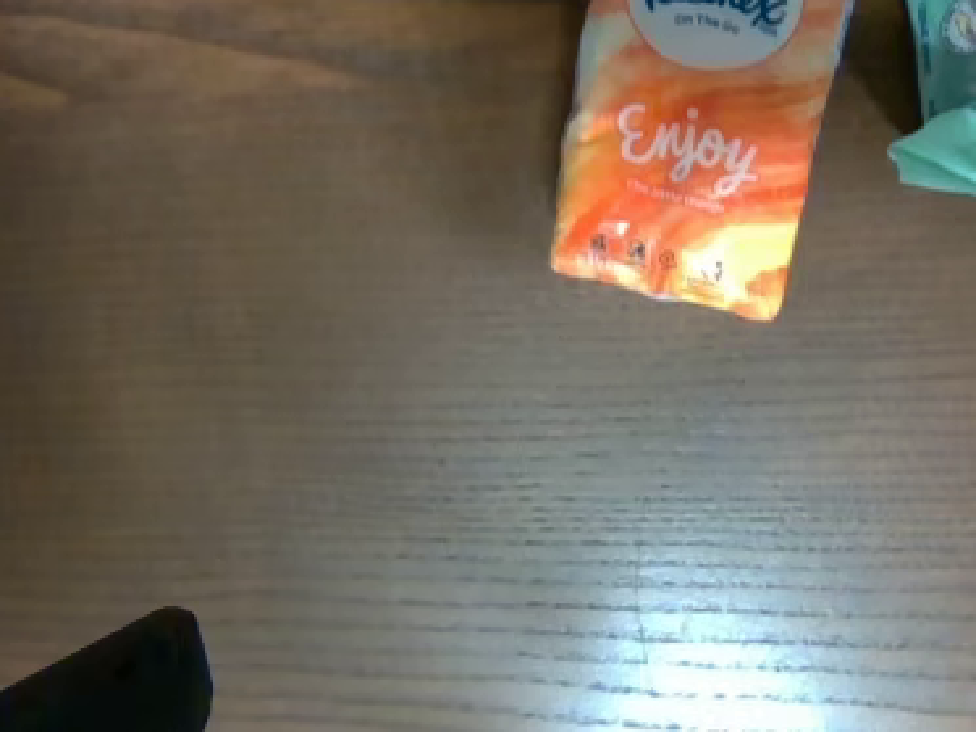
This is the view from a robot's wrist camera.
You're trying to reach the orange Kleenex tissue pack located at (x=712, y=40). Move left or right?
Right
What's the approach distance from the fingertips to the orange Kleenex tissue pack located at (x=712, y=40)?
11.2cm
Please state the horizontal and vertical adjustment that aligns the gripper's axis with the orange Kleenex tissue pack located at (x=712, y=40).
Right by 2.2cm / up by 5.5cm
